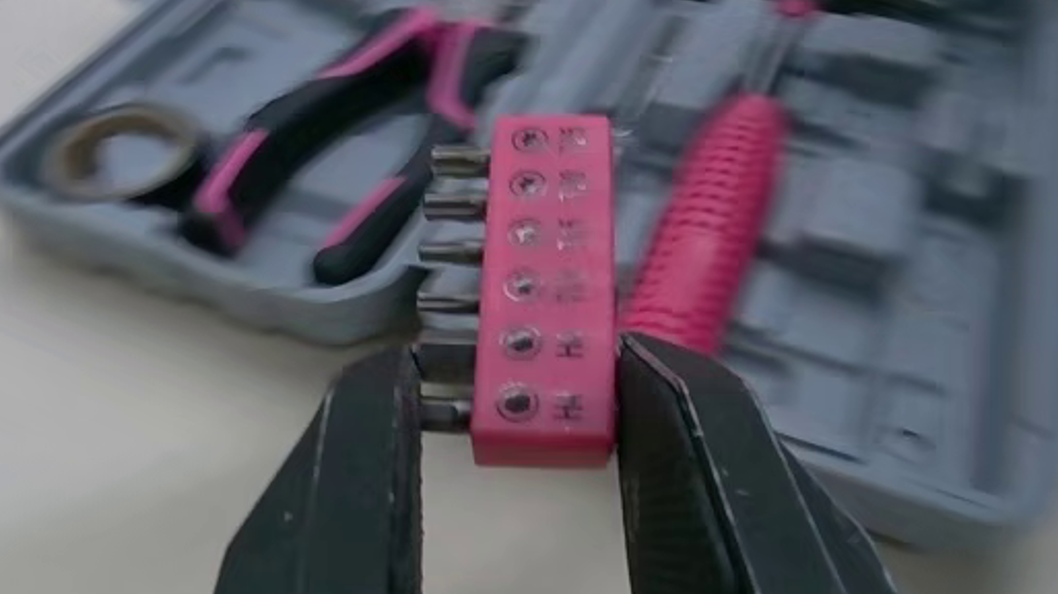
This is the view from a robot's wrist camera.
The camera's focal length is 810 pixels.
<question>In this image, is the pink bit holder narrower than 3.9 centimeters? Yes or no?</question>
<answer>Yes</answer>
